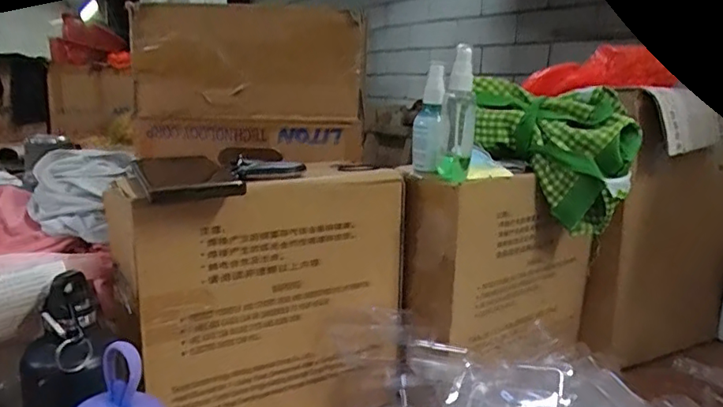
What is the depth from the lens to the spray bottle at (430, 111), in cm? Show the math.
Opposite edges: (433, 61), (425, 173)
Actual size across the line of sight: about 12.5 cm
Size in pixels = sqrt((433 - 425)^2 + (173 - 61)^2) = 112 px
Focal length: about 540 px
Distance = focal length * actual size / size in pixels = 540 * 12.5 / 112 = 60.3 cm
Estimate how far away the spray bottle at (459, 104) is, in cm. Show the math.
Opposite edges: (465, 44), (453, 182)
Actual size across the line of sight: about 14.6 cm
Size in pixels = sqrt((465 - 453)^2 + (182 - 44)^2) = 139 px
Distance = focal length * actual size / size in pixels = 540 * 14.6 / 139 = 56.7 cm
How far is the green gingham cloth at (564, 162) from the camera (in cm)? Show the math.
Opposite edges: (474, 142), (641, 142)
Actual size across the line of sight: about 19.7 cm
Size in pixels = 641 - 474 = 167 px
Distance = focal length * actual size / size in pixels = 540 * 19.7 / 167 = 63.7 cm
